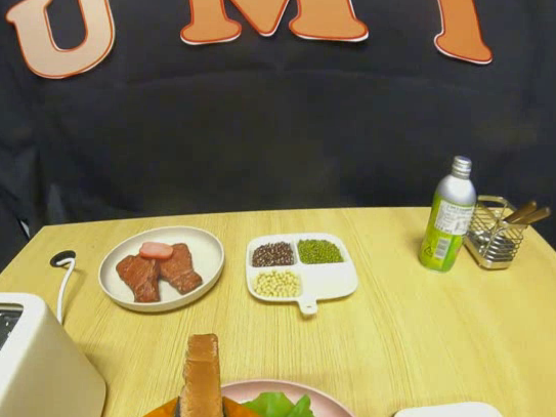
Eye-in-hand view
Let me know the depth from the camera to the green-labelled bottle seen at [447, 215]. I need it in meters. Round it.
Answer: It's roughly 0.45 m from the lens.
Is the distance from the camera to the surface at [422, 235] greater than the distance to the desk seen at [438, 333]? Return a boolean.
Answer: True
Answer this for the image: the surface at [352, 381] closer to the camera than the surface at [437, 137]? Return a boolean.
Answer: True
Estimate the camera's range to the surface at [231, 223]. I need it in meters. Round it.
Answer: It's about 0.65 m away.
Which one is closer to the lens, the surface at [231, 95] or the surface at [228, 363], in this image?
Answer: The surface at [228, 363], it seems.
